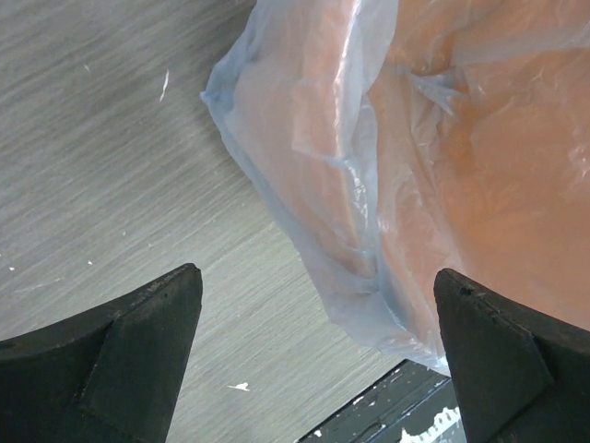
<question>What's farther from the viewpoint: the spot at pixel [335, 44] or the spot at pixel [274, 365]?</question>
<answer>Looks like the spot at pixel [274, 365].</answer>
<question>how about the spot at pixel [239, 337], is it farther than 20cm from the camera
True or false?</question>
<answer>true</answer>
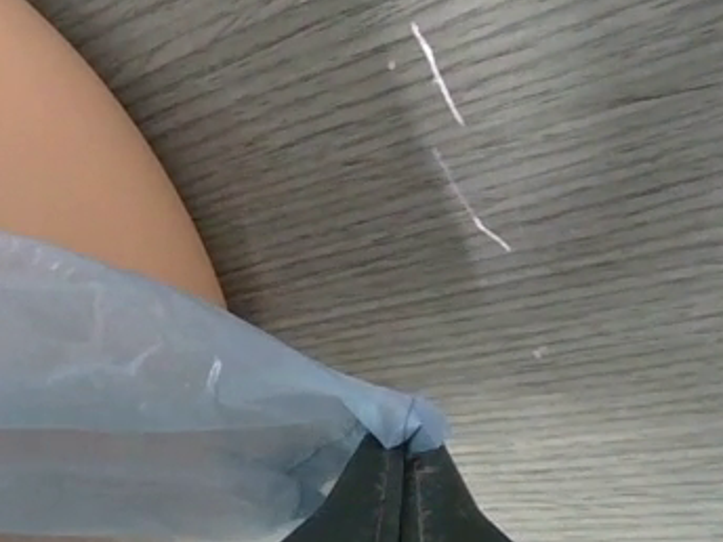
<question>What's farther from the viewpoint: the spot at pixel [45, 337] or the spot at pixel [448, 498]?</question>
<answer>Looks like the spot at pixel [45, 337].</answer>
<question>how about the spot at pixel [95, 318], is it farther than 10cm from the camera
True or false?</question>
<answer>true</answer>
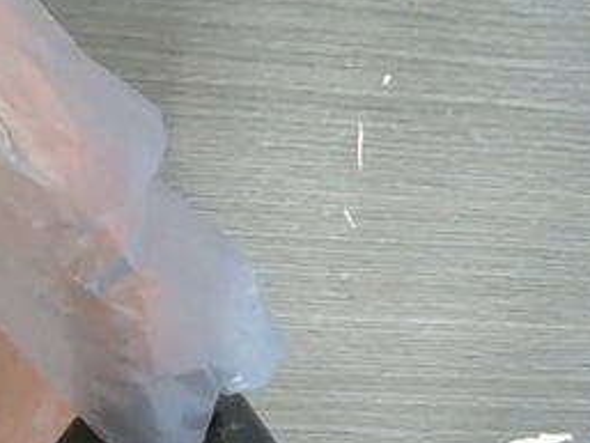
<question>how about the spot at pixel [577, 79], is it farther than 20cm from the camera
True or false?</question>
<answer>true</answer>
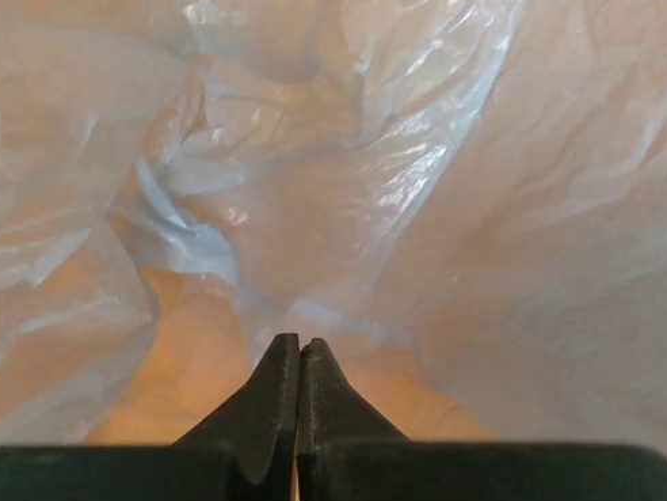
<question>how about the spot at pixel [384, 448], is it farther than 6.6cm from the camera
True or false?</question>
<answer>false</answer>
